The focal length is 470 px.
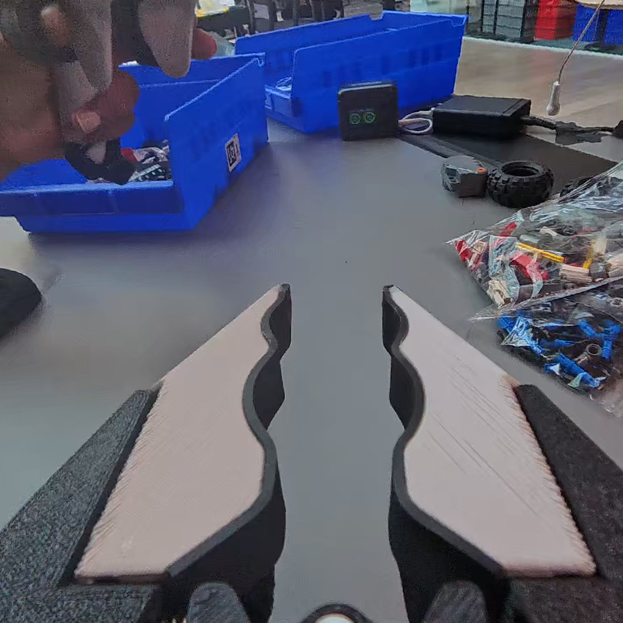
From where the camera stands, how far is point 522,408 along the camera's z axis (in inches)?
3.39

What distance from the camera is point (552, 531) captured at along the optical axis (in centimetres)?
6.4

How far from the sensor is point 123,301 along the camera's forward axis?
376 mm

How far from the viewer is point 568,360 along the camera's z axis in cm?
24.8

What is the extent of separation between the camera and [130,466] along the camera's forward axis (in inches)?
3.07

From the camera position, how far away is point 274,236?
1.418 ft

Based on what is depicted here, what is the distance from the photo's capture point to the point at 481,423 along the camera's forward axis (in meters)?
0.083

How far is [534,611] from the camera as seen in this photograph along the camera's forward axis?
55 mm
